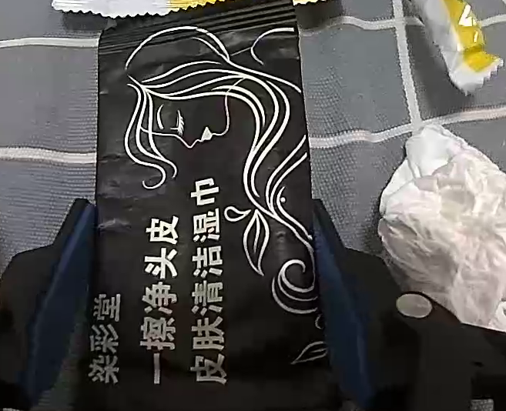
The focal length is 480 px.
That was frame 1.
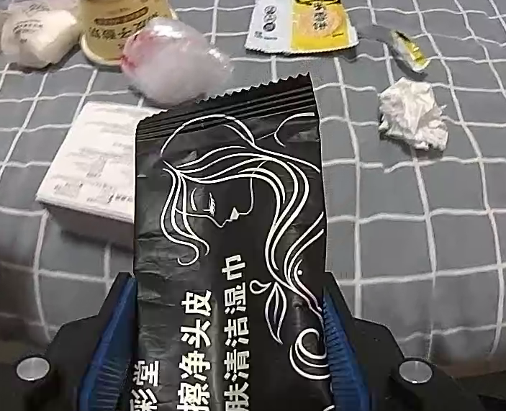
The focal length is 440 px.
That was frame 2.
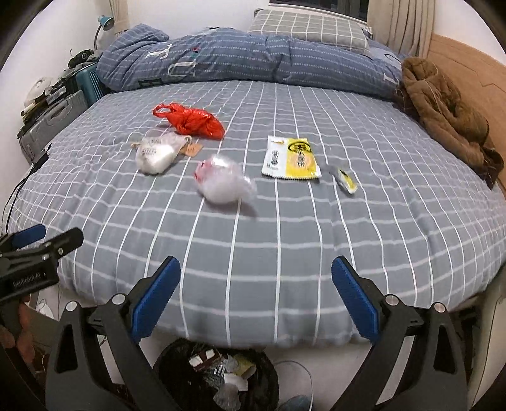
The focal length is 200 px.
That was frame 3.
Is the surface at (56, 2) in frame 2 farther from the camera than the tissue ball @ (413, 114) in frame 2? yes
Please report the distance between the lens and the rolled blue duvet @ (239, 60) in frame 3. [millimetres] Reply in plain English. About 621 mm.
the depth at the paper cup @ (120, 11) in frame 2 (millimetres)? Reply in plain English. Its depth is about 298 mm.
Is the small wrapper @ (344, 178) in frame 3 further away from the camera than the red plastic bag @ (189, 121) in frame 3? no
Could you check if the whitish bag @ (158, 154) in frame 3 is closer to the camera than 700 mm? yes
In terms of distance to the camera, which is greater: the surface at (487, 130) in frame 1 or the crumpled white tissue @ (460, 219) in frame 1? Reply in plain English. Looks like the surface at (487, 130) in frame 1.
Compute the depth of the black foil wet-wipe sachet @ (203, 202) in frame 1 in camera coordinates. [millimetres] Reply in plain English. Depth: 115 mm.
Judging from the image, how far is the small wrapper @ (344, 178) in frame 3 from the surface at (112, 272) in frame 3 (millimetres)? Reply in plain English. It comes to 346 mm.
